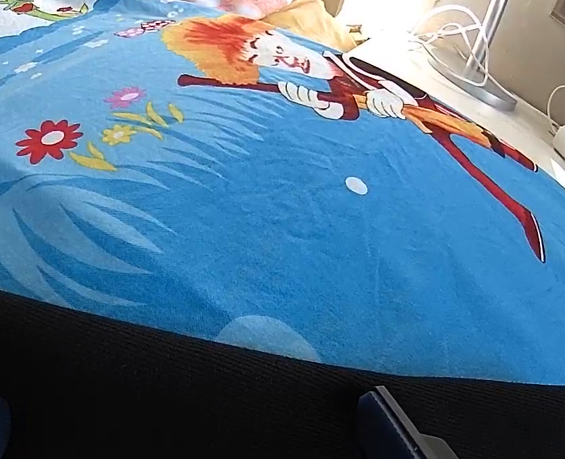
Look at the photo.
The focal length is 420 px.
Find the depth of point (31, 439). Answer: About 8.4 cm.
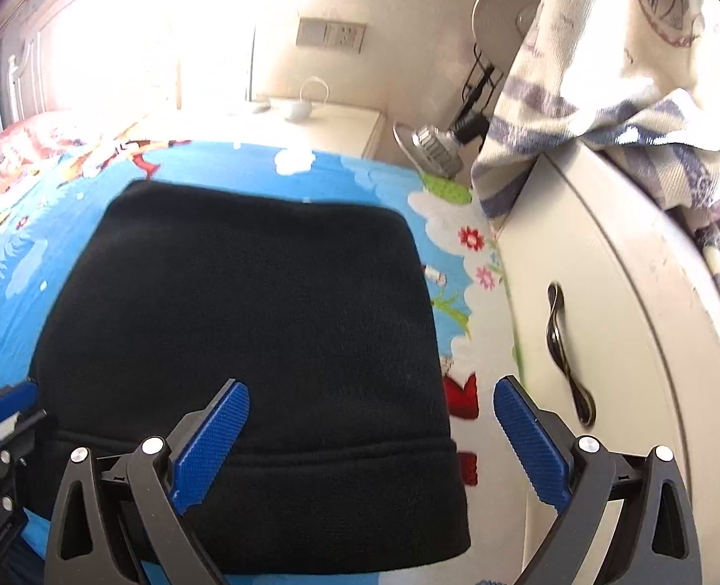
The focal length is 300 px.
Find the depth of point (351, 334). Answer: About 15.5 cm.
